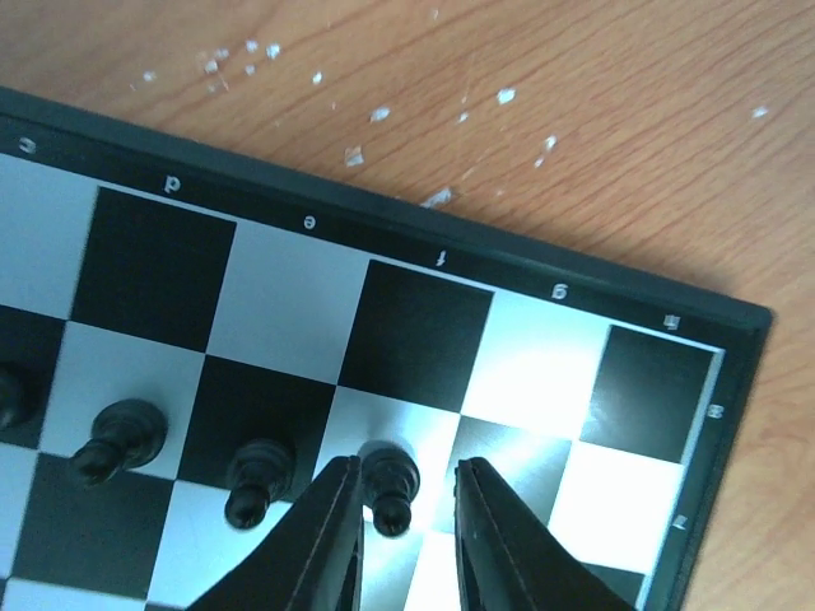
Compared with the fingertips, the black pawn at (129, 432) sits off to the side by 6.0 cm to the left.
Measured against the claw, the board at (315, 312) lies left.
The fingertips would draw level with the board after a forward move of 3.5 cm.
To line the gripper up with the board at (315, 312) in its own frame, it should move 2.3 cm to the left and 2.1 cm up.
